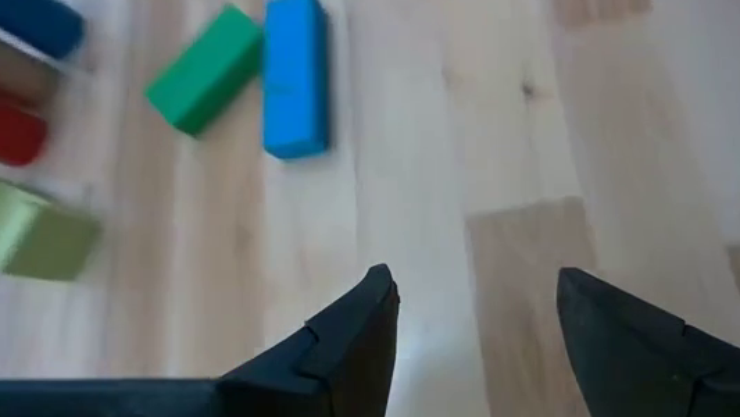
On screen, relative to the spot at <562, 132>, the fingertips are lower.
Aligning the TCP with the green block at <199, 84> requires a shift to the left.
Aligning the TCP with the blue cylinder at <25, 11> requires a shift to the left.
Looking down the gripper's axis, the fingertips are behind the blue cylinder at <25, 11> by 14.6 centimeters.
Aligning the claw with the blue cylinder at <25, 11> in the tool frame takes 21.5 centimeters left and 7.4 centimeters up.
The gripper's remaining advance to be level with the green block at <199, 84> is 11.5 centimeters.
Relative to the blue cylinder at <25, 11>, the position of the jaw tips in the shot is lower.
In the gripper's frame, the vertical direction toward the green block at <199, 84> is up.
